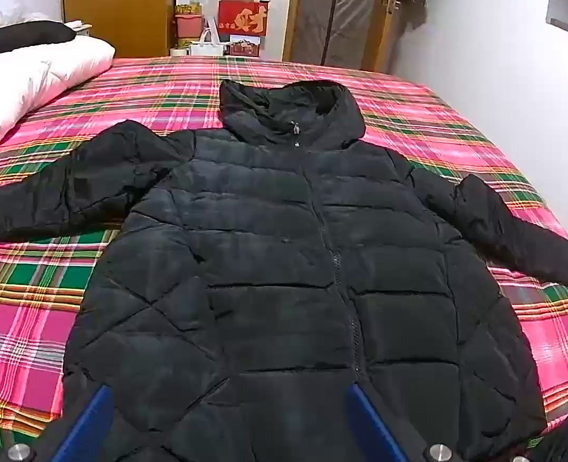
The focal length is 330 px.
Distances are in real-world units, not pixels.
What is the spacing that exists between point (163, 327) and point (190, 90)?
76.9 cm

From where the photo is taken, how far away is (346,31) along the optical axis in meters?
2.76

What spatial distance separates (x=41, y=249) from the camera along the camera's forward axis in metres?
0.32

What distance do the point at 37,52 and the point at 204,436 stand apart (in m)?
1.03

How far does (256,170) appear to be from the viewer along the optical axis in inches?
17.91

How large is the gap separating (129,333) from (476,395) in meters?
0.32

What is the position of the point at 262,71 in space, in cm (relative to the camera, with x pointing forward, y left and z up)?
(107.1, 5.2, 58.4)

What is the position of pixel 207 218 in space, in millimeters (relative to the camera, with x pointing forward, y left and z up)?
(352, 85, 15)

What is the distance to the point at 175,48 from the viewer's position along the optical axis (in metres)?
2.17

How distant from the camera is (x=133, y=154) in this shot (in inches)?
15.78

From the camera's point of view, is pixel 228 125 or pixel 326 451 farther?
pixel 228 125

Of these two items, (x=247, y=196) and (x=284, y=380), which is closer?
(x=284, y=380)

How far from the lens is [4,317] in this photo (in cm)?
23.2

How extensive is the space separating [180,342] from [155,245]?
0.11m

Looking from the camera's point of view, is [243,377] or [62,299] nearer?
[243,377]

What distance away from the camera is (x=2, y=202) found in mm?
332

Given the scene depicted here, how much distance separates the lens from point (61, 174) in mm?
376
